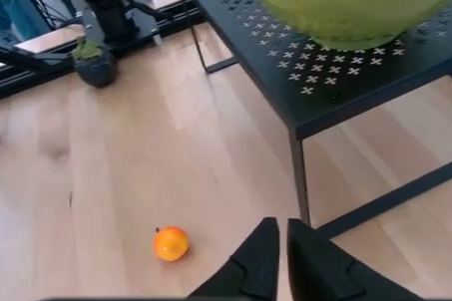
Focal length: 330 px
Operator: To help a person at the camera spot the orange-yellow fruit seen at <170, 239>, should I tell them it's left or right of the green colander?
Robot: Left.
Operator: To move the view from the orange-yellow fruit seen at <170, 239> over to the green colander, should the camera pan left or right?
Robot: Right.
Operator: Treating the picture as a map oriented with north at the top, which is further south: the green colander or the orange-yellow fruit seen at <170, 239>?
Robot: The orange-yellow fruit.
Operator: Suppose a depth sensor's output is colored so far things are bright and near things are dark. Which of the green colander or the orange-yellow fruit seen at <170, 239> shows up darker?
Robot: The green colander.
